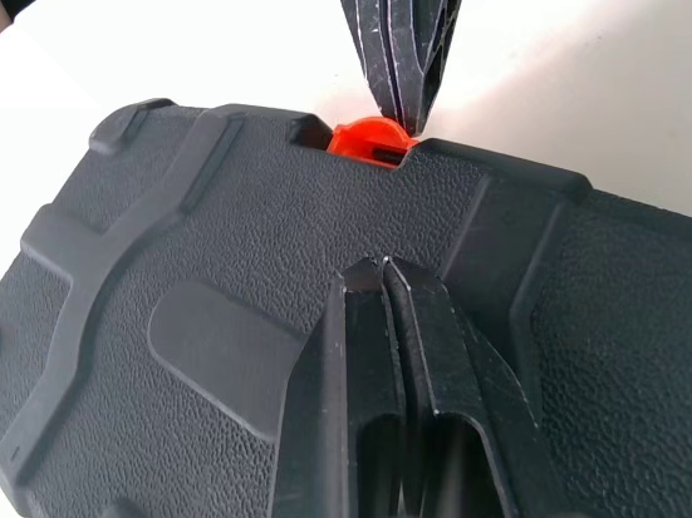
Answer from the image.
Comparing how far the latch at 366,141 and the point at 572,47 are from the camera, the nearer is the latch at 366,141.
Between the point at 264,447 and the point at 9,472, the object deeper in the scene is the point at 9,472.
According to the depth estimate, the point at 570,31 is 173 mm from the camera.
